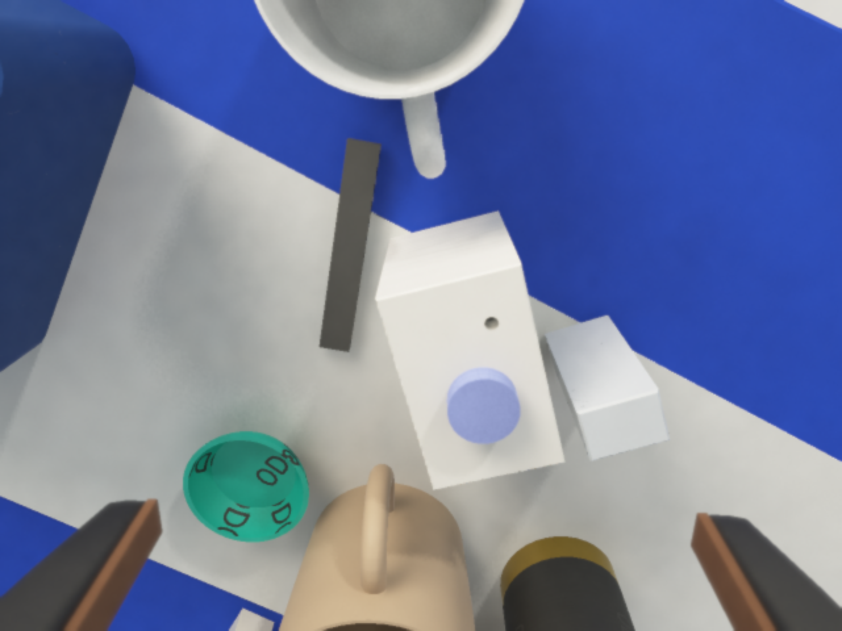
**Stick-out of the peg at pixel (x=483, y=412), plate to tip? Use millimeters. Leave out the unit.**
9

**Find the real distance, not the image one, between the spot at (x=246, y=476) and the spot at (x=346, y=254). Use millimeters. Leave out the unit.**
122

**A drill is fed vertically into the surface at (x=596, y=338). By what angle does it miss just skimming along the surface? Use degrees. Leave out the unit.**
0

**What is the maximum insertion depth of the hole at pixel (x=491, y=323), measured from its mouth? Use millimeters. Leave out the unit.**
9

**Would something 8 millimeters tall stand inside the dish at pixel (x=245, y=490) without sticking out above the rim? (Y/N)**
Y

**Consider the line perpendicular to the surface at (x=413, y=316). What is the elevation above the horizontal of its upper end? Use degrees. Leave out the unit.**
90

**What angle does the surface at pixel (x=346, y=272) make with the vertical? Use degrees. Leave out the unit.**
90

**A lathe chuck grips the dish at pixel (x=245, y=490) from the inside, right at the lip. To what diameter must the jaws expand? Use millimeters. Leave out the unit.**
53

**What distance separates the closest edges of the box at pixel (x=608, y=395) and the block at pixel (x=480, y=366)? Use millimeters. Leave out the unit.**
8

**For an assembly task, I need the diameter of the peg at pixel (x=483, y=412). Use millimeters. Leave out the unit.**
23

